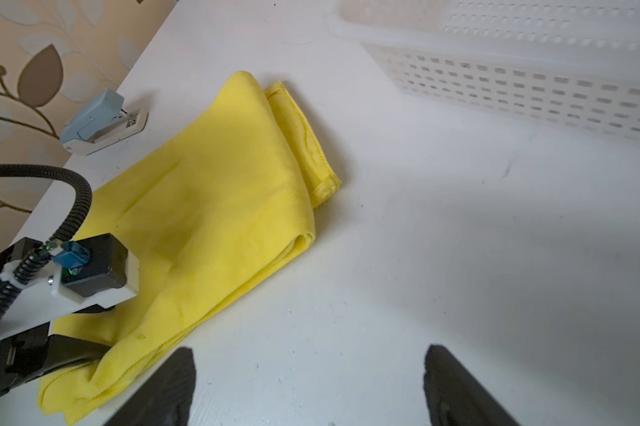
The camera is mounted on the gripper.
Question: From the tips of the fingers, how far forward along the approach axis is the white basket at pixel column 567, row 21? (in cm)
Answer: 24.1 cm.

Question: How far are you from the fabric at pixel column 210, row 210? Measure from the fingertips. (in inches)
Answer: 10.7 in.

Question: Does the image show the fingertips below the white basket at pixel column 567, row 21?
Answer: Yes.

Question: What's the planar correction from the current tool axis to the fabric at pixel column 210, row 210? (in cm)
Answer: Left 10.4 cm, down 8.3 cm.

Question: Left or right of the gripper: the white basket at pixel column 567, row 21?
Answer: Right.

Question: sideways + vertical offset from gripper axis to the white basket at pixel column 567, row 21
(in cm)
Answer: Right 22.7 cm, up 9.1 cm.

